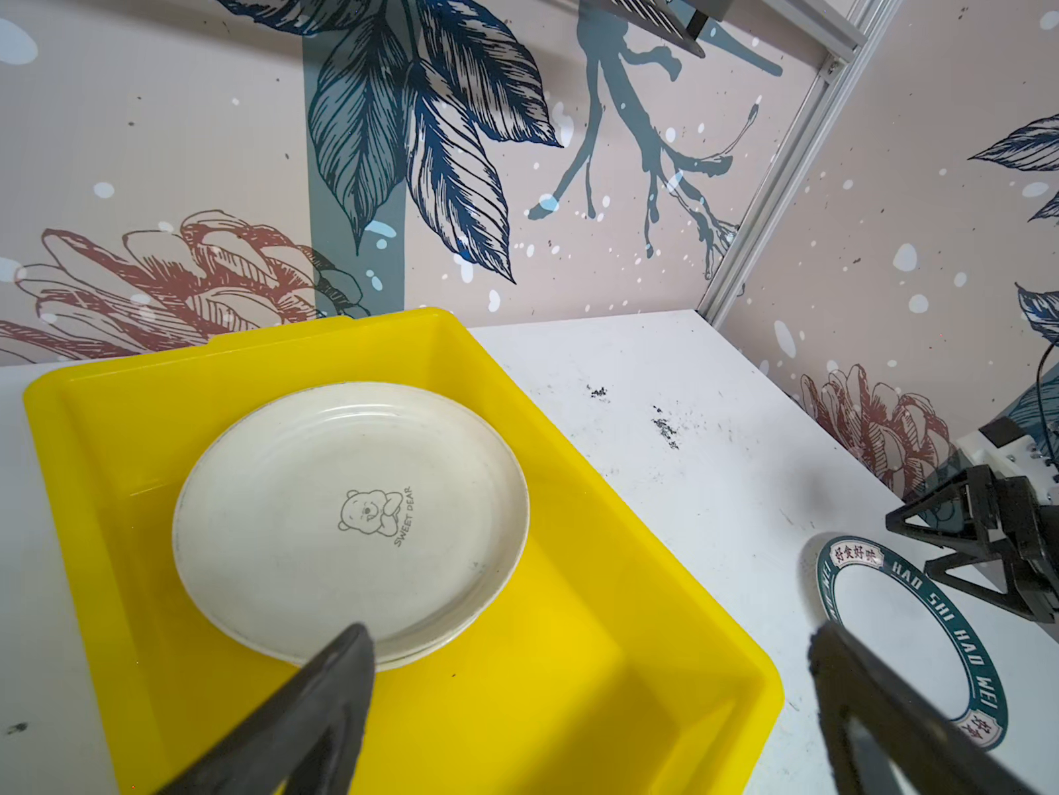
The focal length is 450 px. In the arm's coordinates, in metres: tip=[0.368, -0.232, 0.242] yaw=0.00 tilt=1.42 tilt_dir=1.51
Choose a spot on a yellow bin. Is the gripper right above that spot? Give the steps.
Yellow bin: pixel (603, 688)
Spot straight below the gripper: below the picture
Error right in the picture ≈ 0.087 m
Error up in the picture ≈ 0.087 m
Picture right, in the arm's axes = (cos(yaw), sin(yaw)) = (cos(0.00), sin(0.00)) = (1.000, 0.000)
Picture up, in the arm's axes = (-sin(yaw), cos(yaw)) = (0.000, 1.000)
Move = error right × picture right + error up × picture up = 0.087 × (1.000, 0.000) + 0.087 × (0.000, 1.000) = (0.087, 0.087) m
New position = tip + move = (0.368, -0.232) + (0.087, 0.087) = (0.455, -0.145) m
Length of the move = √(0.087² + 0.087²) = 0.123 m
Lined up (within 0.02 m)? 0.123 ≥ 0.02, so no
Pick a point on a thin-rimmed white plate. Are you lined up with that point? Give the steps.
Thin-rimmed white plate: pixel (352, 509)
Spot straight below the gripper: below the picture
Error right in the picture ≈ -0.103 m
Error up in the picture ≈ 0.154 m
Picture right, in the arm's axes = (cos(yaw), sin(yaw)) = (cos(0.00), sin(0.00)) = (1.000, 0.000)
Picture up, in the arm's axes = (-sin(yaw), cos(yaw)) = (0.000, 1.000)
Move = error right × picture right + error up × picture up = -0.103 × (1.000, 0.000) + 0.154 × (0.000, 1.000) = (-0.103, 0.154) m
New position = tip + move = (0.368, -0.232) + (-0.103, 0.154) = (0.265, -0.078) m
Length of the move = √((-0.103)² + 0.154²) = 0.185 m
Lined up (within 0.02 m)? 0.185 ≥ 0.02, so no
